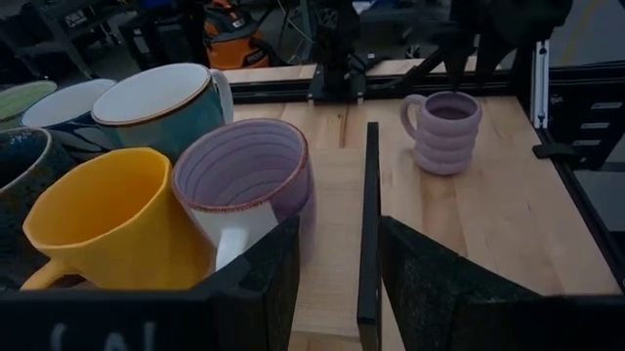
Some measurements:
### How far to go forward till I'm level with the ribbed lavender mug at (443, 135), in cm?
approx. 36.2 centimetres

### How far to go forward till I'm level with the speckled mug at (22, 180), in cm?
approx. 8.8 centimetres

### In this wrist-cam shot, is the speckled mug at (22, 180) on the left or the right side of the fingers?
left

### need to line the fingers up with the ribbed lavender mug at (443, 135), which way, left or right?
right

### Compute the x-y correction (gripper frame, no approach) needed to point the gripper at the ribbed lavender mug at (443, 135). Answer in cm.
right 17.9 centimetres and down 4.3 centimetres

